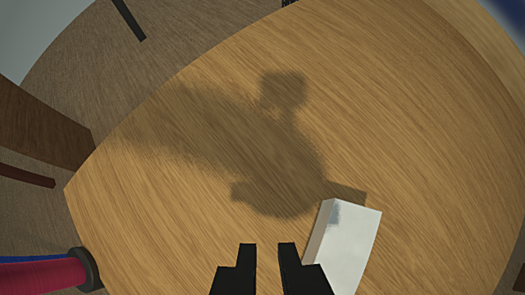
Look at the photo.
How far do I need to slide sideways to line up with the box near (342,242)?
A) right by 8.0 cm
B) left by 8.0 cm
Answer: A
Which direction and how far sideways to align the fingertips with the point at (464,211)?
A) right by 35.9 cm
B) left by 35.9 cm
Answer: A
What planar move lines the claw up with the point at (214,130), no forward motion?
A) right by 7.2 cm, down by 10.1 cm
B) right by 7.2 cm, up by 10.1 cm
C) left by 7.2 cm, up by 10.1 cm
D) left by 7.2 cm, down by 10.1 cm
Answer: C
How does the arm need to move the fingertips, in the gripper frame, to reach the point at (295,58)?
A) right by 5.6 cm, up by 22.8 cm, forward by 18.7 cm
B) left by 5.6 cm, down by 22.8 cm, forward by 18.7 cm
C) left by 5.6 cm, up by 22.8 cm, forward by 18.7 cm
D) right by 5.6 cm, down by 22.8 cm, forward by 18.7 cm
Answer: A
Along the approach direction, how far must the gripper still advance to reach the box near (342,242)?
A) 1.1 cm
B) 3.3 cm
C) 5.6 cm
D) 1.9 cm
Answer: B
